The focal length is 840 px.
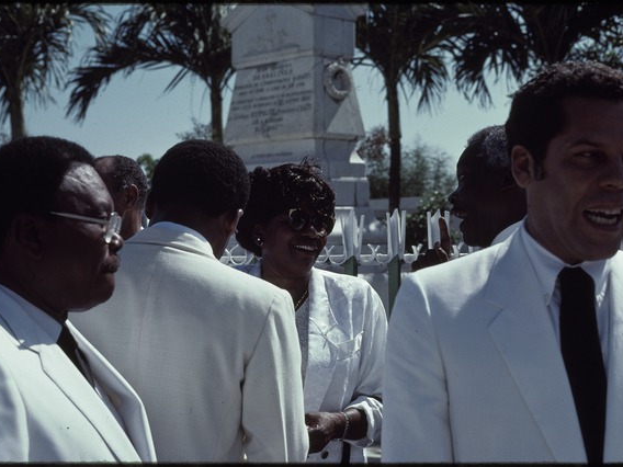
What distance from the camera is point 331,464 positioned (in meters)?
3.16

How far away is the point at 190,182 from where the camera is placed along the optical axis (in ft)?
8.71

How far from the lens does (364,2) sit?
13.1 metres

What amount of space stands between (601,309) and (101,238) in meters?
1.25

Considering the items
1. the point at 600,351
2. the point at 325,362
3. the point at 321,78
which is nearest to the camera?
the point at 600,351

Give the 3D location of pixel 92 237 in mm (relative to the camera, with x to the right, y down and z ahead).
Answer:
(-527, 9, 2030)

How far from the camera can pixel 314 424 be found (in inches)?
118

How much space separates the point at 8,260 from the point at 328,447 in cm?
166

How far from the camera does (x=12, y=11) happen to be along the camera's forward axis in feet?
50.0

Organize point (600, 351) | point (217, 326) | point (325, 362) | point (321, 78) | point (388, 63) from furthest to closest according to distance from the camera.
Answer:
point (388, 63) → point (321, 78) → point (325, 362) → point (217, 326) → point (600, 351)

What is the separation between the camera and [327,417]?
304cm

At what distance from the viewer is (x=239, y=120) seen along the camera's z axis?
506 inches

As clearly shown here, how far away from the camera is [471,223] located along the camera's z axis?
336 cm

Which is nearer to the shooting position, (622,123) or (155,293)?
(622,123)

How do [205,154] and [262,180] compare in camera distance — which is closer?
[205,154]

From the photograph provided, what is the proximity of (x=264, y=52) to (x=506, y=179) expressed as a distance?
380 inches

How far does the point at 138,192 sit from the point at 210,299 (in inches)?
68.5

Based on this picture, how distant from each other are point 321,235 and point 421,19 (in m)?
12.6

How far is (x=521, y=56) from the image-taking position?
15.1 metres

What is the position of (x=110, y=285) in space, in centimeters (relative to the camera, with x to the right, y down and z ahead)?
(-50, 13, 209)

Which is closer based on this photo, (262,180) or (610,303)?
(610,303)

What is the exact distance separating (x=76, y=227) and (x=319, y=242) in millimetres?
1595

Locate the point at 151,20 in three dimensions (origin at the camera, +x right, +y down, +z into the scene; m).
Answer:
(-3.36, -4.49, 17.74)
